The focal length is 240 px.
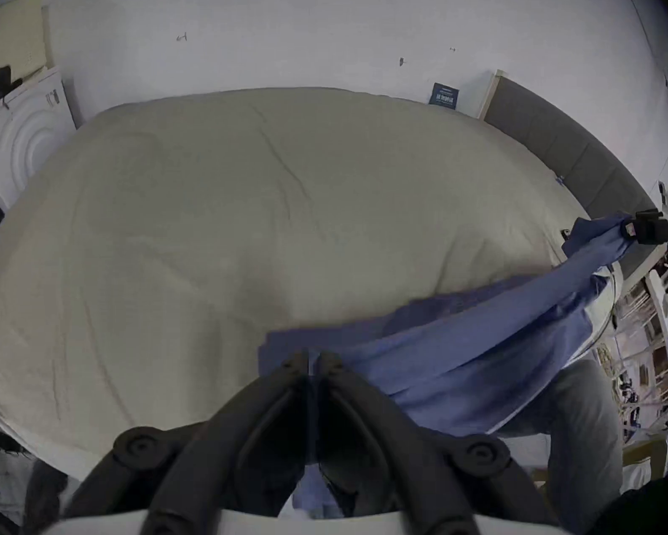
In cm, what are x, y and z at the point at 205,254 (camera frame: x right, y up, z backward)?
(-16.1, 1.5, -27.1)

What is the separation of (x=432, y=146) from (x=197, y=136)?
2.010 ft

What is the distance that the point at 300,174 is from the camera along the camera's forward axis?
1.287ft

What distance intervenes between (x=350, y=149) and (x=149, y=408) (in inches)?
21.64

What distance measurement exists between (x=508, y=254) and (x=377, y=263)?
0.920 feet

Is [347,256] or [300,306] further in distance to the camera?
[347,256]

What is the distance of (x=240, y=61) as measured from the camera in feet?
2.250

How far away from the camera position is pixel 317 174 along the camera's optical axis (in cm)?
39.8

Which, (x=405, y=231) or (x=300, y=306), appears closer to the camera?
(x=300, y=306)

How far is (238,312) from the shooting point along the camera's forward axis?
9.45 inches

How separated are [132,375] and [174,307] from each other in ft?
0.302

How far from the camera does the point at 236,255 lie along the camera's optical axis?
27.8 centimetres

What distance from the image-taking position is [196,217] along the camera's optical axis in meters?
0.301

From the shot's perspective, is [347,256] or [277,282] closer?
[277,282]

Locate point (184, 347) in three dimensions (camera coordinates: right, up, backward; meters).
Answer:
(-0.152, -0.085, -0.206)

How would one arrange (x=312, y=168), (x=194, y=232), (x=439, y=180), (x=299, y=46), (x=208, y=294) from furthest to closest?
1. (x=299, y=46)
2. (x=439, y=180)
3. (x=312, y=168)
4. (x=194, y=232)
5. (x=208, y=294)

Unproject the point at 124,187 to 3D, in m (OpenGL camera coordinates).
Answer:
(-0.387, 0.145, -0.313)

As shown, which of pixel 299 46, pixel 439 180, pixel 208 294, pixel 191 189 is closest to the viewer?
pixel 208 294

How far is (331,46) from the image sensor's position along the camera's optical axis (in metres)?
0.719

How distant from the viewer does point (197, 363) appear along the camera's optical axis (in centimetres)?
20.1

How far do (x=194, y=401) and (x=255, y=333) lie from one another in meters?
0.094

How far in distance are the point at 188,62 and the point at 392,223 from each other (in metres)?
1.062

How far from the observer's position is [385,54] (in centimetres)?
78.1
